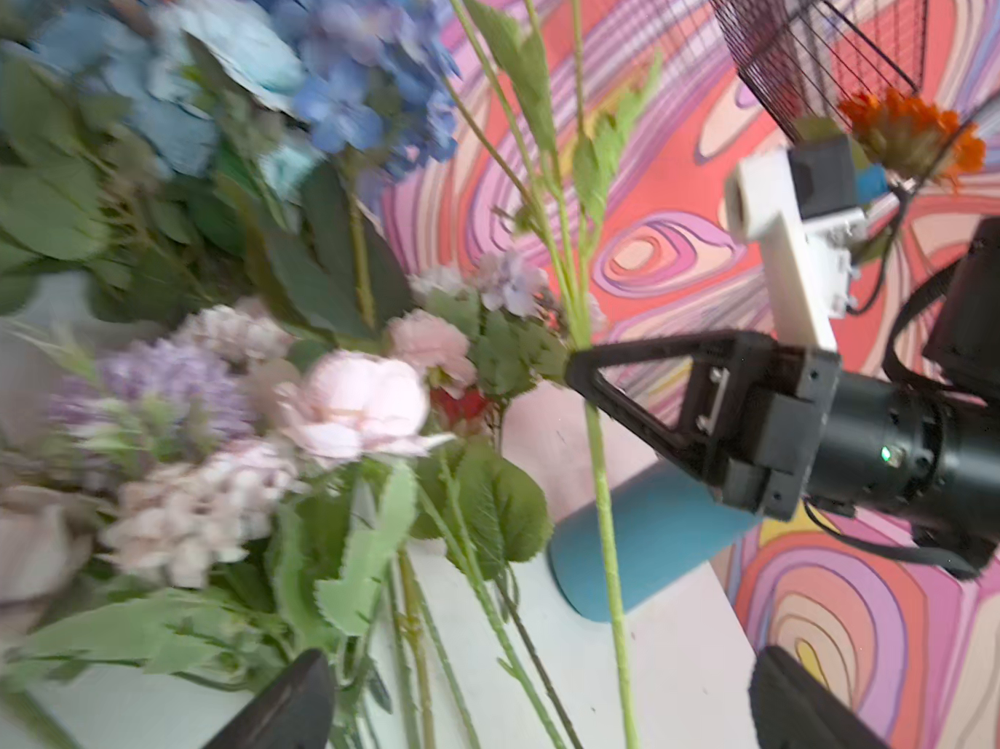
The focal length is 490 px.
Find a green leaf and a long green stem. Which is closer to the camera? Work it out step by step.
Green leaf: pixel (346, 596), depth ≈ 18.4 cm
Long green stem: pixel (472, 578), depth ≈ 31.9 cm
Comparison: 18.4 < 31.9
Closer to the camera: green leaf
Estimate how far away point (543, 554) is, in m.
0.451
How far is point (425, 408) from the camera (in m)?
0.200
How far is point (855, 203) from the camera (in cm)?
20.2
